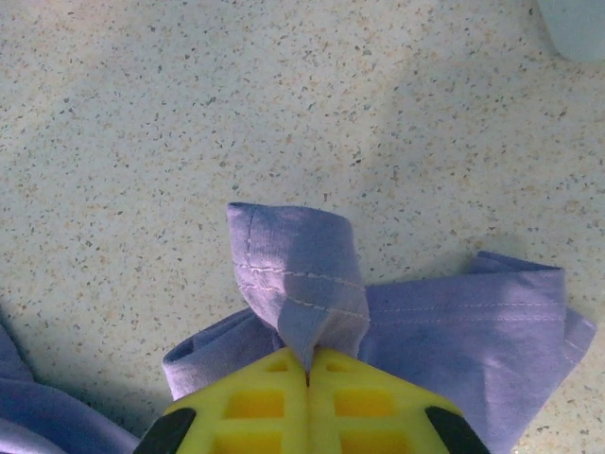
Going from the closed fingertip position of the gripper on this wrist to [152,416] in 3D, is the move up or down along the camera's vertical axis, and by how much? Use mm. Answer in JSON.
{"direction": "down", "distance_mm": 71}

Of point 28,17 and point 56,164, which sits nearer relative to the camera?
point 56,164

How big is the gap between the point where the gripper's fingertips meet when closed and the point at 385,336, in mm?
105

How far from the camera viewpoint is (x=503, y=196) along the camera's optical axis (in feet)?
0.642

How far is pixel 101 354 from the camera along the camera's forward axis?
0.220 m

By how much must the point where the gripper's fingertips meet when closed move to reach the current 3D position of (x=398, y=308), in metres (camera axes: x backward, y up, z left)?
(-0.096, -0.005, -0.047)

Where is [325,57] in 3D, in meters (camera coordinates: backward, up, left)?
(-0.227, 0.107, -0.013)

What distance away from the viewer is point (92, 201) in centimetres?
23.9

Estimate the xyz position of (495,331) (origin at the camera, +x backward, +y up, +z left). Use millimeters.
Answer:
(-172, -47, -90)

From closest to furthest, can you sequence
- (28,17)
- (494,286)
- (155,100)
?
1. (494,286)
2. (155,100)
3. (28,17)

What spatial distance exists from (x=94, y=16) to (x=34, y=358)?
0.779ft

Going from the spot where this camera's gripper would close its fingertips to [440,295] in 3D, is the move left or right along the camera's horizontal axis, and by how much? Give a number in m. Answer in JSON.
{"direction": "right", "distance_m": 0.066}

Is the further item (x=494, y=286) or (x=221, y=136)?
(x=221, y=136)

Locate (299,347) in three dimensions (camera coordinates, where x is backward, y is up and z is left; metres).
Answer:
(-0.082, -0.026, 0.001)

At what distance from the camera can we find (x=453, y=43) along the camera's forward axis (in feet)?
0.704

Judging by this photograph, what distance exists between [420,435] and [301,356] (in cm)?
3.2

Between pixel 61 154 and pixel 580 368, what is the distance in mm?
329

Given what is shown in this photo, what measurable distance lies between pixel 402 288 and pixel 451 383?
5.0 cm

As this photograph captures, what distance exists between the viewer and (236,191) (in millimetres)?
222

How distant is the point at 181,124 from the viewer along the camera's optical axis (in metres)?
0.237

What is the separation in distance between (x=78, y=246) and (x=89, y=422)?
10.4cm

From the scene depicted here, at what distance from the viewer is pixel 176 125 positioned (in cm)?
23.7

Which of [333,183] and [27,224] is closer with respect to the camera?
[333,183]

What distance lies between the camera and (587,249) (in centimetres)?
18.5

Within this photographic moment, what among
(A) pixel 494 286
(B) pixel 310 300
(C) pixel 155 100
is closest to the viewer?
(B) pixel 310 300

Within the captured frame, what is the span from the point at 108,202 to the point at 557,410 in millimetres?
275

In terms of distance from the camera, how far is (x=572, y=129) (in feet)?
0.641
